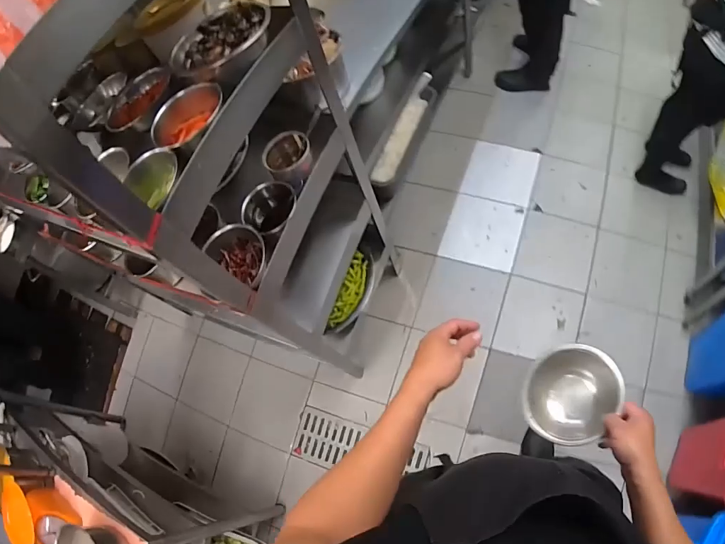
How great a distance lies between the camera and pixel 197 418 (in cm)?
170.7

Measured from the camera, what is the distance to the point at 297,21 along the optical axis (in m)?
0.635

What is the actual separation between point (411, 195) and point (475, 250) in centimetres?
35.1

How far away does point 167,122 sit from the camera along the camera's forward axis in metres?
0.601

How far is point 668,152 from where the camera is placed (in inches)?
56.72

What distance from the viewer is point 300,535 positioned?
415 millimetres

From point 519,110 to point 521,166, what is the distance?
350mm

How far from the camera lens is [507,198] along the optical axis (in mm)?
1667

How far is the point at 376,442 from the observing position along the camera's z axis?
481mm

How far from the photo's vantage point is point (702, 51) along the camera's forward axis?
0.941 m

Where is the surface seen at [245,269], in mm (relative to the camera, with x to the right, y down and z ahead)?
(-235, -8, 851)

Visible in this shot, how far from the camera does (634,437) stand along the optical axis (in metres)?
0.464

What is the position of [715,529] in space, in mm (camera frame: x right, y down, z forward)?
(797, 606, 631)

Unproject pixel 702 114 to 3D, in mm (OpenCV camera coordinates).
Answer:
(1178, -630, 1150)
